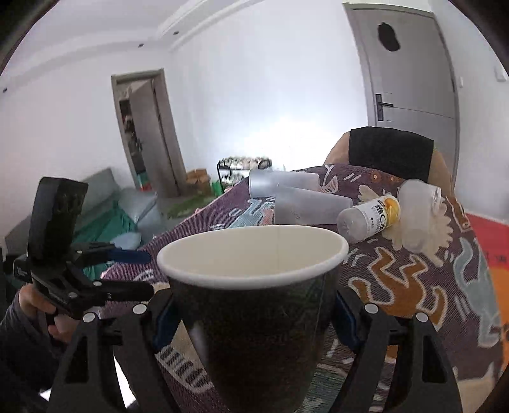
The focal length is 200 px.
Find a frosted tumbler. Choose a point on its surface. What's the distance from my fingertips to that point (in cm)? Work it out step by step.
Where the fingertips would meet: at (256, 271), depth ≈ 12.9 cm
Frosted tumbler: at (264, 181), depth ≈ 52.5 cm
Ahead = object depth − fingertip depth = 52.5 − 12.9 = 39.6 cm
Right of the fingertips ≈ 2.5 cm
Down from the fingertips ≈ -13.4 cm
Distance = √(ahead² + right² + down²) = √(39.6² + 2.5² + (-13.4)²) = 41.9 cm
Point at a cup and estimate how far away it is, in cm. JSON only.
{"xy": [255, 291], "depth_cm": 5.3}
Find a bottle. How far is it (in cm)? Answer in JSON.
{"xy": [361, 221], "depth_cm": 28.5}
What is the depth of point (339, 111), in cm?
140.8
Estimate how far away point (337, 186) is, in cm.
51.6
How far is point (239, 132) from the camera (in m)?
2.106
